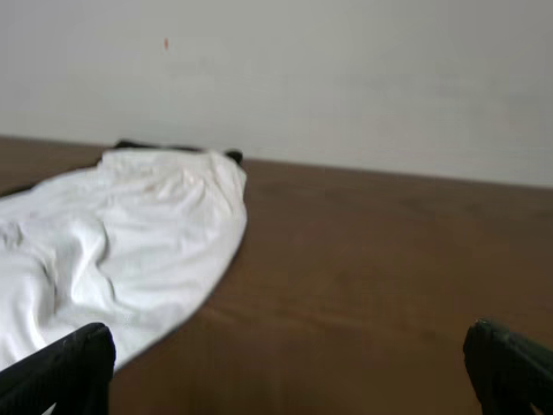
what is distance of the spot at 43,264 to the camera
About 30.7 centimeters.

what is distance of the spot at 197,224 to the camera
About 42.0 centimeters.

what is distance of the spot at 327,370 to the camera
About 28.3 centimeters.

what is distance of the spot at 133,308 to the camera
About 31.6 centimeters.

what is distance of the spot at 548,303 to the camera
About 36.5 centimeters.

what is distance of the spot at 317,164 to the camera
About 62.4 centimeters.

